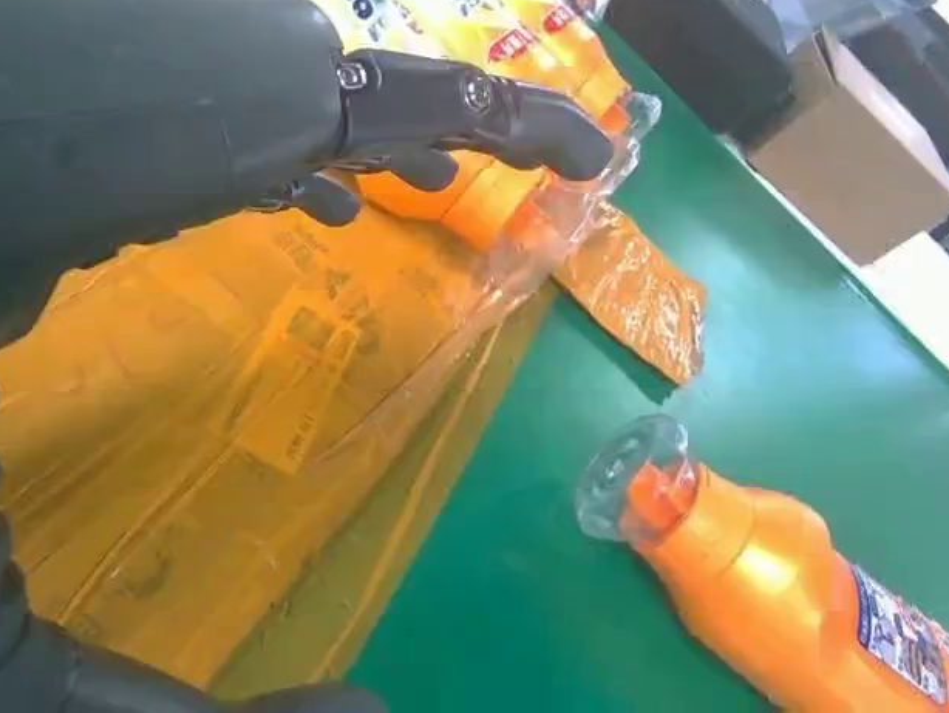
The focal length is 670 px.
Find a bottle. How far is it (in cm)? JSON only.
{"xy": [836, 650], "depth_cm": 26.1}
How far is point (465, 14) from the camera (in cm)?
35.3
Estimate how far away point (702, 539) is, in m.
0.270
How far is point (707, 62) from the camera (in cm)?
70.2
